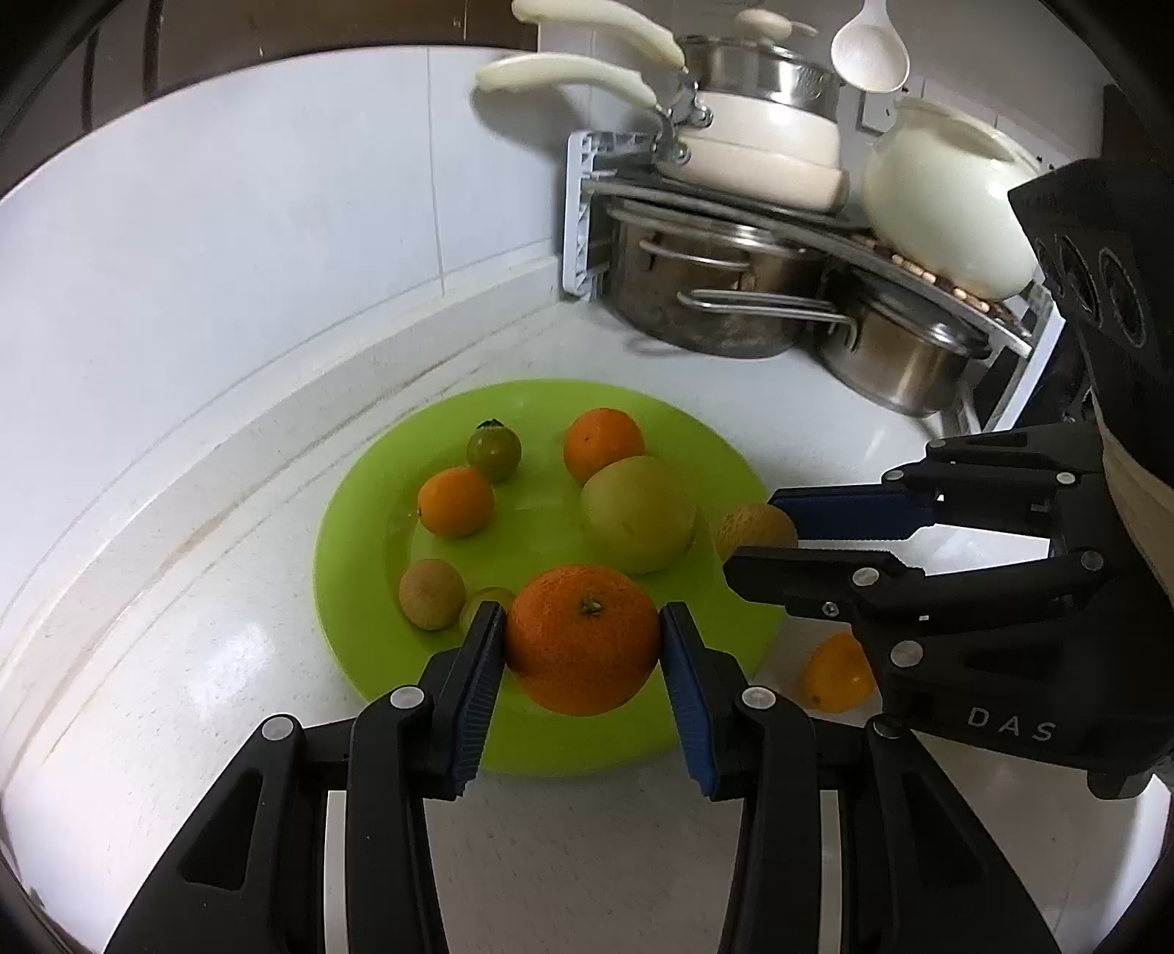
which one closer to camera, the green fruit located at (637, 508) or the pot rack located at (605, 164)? The green fruit.
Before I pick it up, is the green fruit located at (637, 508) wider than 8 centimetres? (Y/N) N.
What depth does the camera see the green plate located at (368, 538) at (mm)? 196 millimetres.
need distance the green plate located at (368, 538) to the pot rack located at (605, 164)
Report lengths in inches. 14.0 inches.
